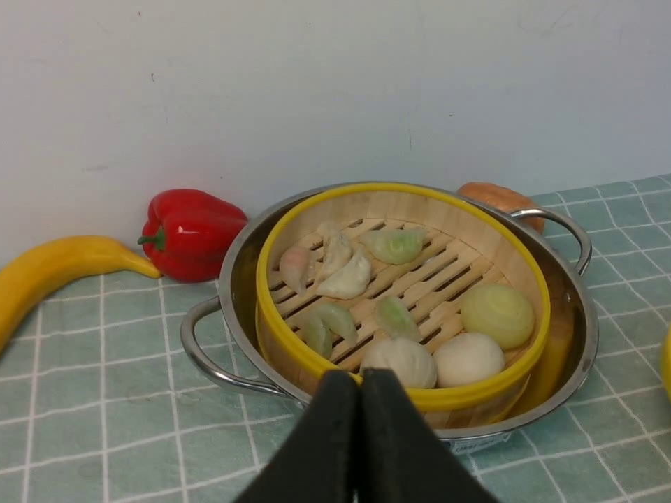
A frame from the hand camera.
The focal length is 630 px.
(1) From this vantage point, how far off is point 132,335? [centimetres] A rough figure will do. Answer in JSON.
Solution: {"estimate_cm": 50}
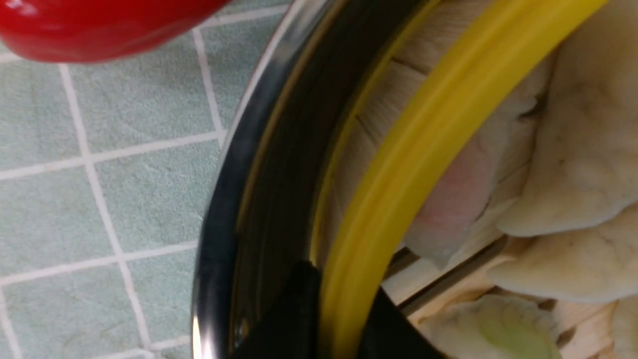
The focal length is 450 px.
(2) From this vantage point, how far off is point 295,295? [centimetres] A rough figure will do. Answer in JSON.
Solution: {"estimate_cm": 10}
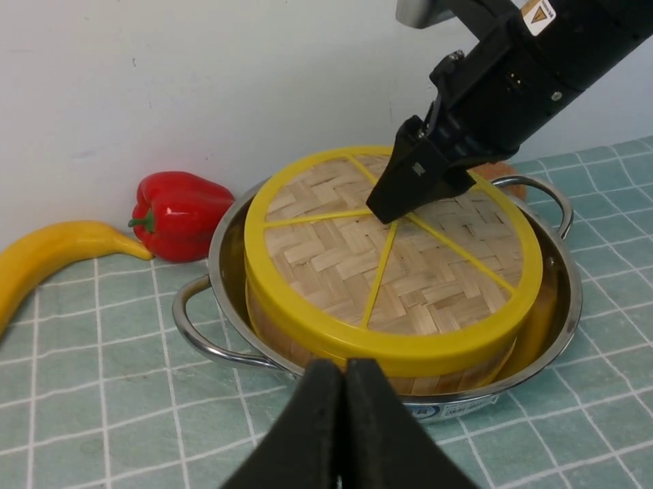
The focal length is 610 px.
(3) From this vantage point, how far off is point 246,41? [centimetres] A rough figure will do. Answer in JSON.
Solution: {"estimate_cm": 51}
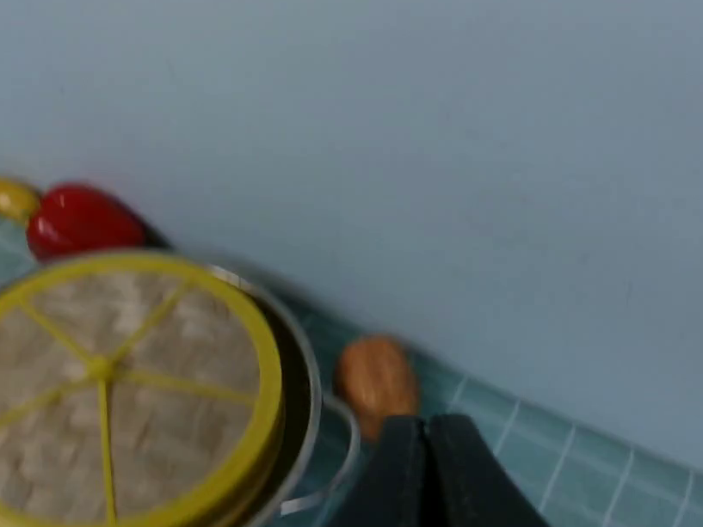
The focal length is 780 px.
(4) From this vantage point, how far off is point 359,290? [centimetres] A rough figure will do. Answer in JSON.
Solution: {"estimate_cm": 64}
